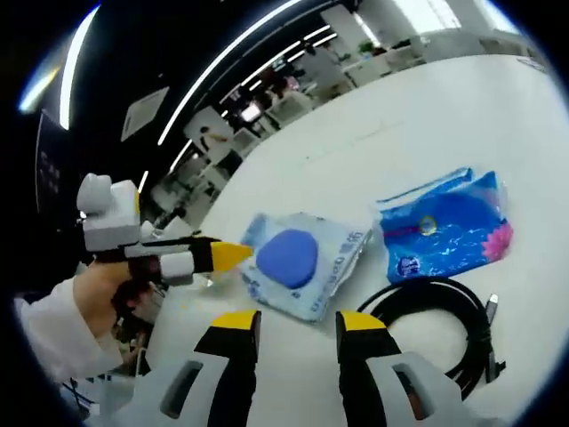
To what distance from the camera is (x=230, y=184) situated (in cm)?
79.6

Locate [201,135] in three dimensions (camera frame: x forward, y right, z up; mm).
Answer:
(2735, -1614, 1511)

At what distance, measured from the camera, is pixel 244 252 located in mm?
179

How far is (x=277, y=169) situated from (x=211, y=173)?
371.0cm

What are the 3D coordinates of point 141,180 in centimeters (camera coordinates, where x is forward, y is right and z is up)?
(391.3, -429.2, 119.4)

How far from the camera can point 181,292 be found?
0.416m

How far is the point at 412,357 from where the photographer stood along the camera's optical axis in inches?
1.98

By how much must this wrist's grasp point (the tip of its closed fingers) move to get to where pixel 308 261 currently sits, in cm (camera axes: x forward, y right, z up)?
(8.0, 0.5, 1.2)

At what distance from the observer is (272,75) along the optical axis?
2.399 m

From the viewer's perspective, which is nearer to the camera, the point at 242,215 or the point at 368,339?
the point at 368,339

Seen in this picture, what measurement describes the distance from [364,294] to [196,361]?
0.477 ft

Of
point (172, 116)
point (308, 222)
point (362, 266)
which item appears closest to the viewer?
point (362, 266)

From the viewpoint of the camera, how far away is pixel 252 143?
2608 mm

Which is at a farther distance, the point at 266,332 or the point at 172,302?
the point at 172,302

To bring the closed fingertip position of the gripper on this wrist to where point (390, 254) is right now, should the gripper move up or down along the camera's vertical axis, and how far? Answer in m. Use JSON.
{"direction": "up", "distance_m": 0.027}

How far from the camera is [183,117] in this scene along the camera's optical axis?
387.7 centimetres

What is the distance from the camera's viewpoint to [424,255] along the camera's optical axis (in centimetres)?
13.2

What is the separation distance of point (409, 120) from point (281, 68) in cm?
313.9

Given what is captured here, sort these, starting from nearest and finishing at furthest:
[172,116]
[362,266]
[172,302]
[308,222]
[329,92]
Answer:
[362,266] < [308,222] < [172,302] < [329,92] < [172,116]

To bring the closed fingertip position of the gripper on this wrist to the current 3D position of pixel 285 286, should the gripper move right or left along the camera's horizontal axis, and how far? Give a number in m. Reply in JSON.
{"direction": "left", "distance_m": 0.021}

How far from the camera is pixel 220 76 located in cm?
358.6

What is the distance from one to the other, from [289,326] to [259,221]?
7.25 inches

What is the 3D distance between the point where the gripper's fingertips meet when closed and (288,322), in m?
0.078

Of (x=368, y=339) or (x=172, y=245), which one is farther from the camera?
(x=172, y=245)

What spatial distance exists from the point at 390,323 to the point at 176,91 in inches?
172.67

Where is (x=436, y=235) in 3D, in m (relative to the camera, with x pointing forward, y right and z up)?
(0.132, 0.127, -0.011)

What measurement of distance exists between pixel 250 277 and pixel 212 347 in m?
0.199
